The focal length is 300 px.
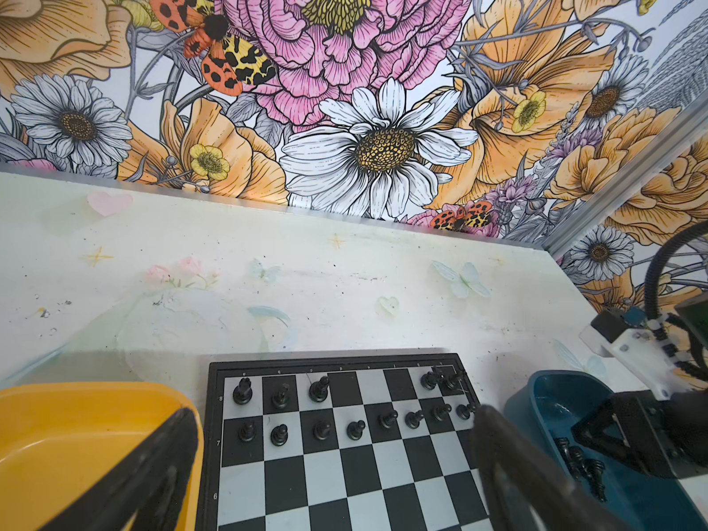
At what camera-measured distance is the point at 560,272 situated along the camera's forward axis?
74.0cm

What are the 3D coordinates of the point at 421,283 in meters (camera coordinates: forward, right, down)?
(0.527, 0.115, 0.028)

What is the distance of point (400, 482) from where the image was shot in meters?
0.297

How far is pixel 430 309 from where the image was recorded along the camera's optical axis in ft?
1.629

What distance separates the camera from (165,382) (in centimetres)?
28.9

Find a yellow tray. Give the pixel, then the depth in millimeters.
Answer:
(38, 450), 220 millimeters

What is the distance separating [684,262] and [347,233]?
26.14 inches

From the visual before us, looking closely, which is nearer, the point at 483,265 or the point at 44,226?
the point at 44,226

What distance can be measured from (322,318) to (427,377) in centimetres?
14.9

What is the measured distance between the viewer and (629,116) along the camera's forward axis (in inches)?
23.18

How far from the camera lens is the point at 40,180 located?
374mm

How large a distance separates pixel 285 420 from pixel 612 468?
1.424ft

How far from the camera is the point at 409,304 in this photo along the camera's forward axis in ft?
1.595

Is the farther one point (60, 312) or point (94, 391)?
point (60, 312)

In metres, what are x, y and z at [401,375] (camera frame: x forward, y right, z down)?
(0.372, 0.056, 0.125)

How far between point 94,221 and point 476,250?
676 mm

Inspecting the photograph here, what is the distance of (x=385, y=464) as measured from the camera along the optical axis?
0.301 meters

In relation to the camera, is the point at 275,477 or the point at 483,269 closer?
the point at 275,477
